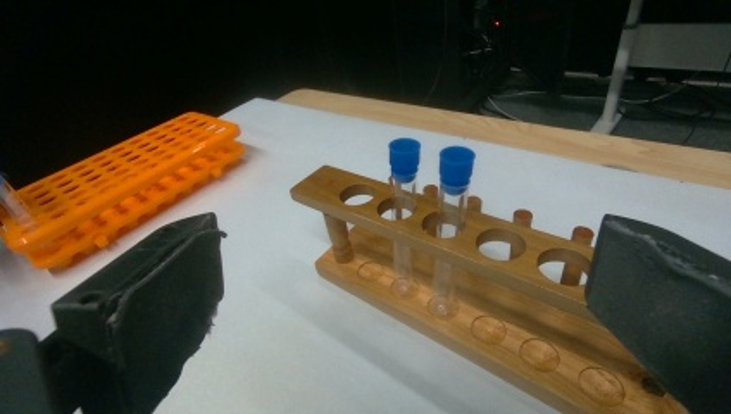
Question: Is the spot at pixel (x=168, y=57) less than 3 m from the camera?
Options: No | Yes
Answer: Yes

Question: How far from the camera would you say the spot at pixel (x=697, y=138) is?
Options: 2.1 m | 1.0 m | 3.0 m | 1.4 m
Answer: 1.4 m

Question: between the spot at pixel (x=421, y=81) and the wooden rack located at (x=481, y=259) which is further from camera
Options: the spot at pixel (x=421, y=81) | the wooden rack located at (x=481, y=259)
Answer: the spot at pixel (x=421, y=81)

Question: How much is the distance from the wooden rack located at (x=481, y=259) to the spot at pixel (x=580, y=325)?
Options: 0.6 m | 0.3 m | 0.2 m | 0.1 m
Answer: 0.1 m

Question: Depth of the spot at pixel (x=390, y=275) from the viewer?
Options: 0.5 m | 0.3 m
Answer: 0.3 m

